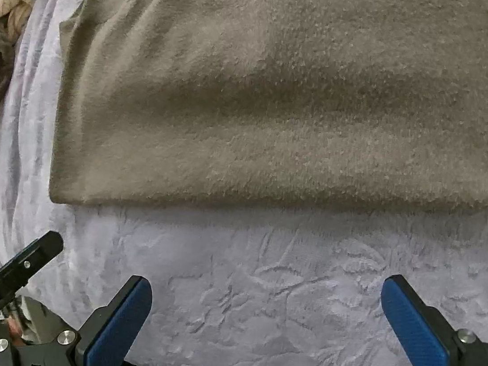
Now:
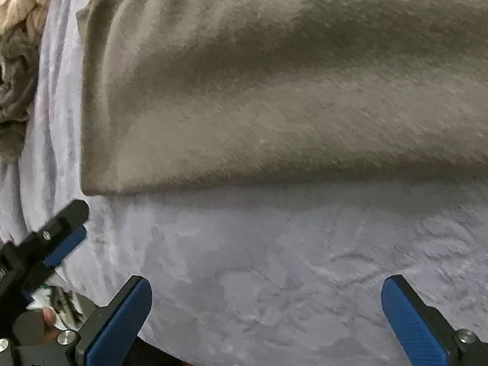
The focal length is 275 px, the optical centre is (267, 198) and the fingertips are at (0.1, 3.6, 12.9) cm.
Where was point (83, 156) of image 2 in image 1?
[53, 165]
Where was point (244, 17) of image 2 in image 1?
[211, 67]
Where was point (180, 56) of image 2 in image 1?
[153, 91]
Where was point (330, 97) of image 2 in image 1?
[271, 142]
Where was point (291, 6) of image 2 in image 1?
[250, 63]
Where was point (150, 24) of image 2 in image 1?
[130, 56]
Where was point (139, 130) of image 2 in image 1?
[109, 149]
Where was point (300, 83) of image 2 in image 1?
[249, 128]
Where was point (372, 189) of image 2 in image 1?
[299, 215]
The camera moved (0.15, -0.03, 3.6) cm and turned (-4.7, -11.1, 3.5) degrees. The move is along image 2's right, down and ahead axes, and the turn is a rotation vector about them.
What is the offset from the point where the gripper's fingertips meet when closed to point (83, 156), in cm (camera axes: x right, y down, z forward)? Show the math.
In image 1: (53, 165)
Lens distortion: too large to triangulate
Estimated depth ≈ 23.1 cm
Right of the camera ≈ -18.6 cm
Down from the camera ≈ -4.3 cm
Offset = (right, down, depth) - fingertips = (-18.6, -4.3, 23.1) - (0.1, 3.6, 12.9) = (-18.7, -7.9, 10.2) cm
If I closed now, would that point be between the fingertips? no
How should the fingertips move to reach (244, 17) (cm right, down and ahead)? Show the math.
In image 1: (211, 67)
Lens distortion: too large to triangulate
Estimated depth ≈ 12.4 cm
Right of the camera ≈ -1.2 cm
Down from the camera ≈ -9.7 cm
Offset = (right, down, depth) - fingertips = (-1.2, -9.7, 12.4) - (0.1, 3.6, 12.9) = (-1.3, -13.3, -0.5) cm
If I closed now, would that point be between the fingertips? no
